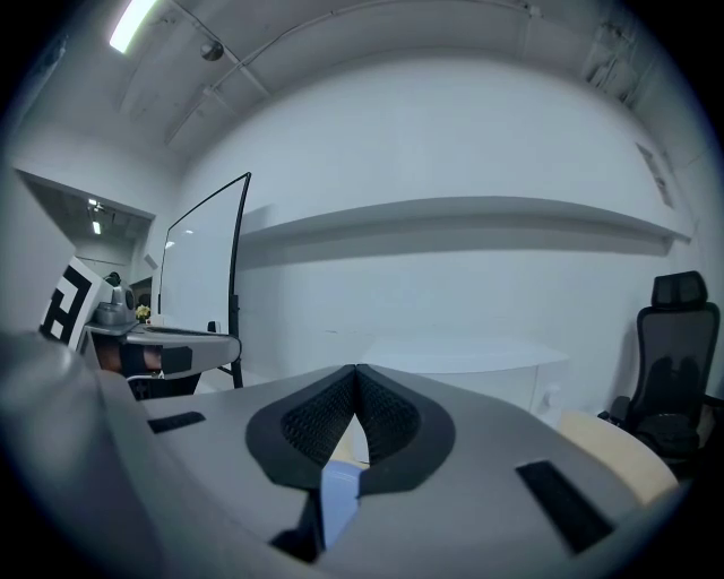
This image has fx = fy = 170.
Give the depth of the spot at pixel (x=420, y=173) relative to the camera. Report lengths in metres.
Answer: Approximately 0.567 m
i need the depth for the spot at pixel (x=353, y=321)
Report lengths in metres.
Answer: Approximately 0.749 m
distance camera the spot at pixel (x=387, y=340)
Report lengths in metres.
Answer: Approximately 0.696 m
